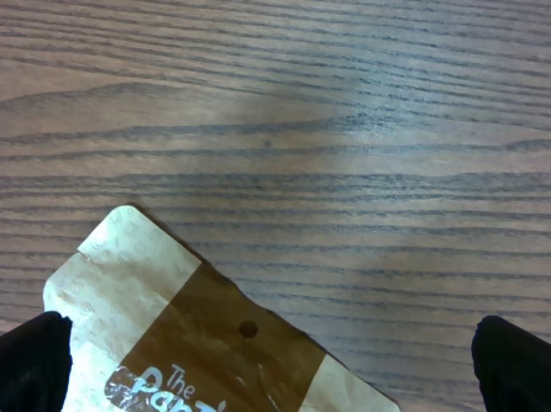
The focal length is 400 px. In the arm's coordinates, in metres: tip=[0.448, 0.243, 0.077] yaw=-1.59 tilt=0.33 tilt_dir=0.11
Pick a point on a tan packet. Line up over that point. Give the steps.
Tan packet: at (182, 349)
Spot straight below the gripper: (290, 249)
Error right in the picture ≈ -0.042 m
Error up in the picture ≈ -0.036 m
Picture right, in the arm's axes = (cos(yaw), sin(yaw)) = (cos(-1.59), sin(-1.59)) = (-0.019, -1.000)
Picture up, in the arm's axes = (-sin(yaw), cos(yaw)) = (1.000, -0.019)
Move = error right × picture right + error up × picture up = -0.042 × (-0.019, -1.000) + (-0.036) × (1.000, -0.019) = (-0.035, 0.043) m
Target = tip + move = (0.448, 0.243) + (-0.035, 0.043) = (0.413, 0.286) m
Length of the move = √((-0.035)² + 0.043²) = 0.055 m
Lined up already (within 0.02 m)? 0.055 ≥ 0.02, so no
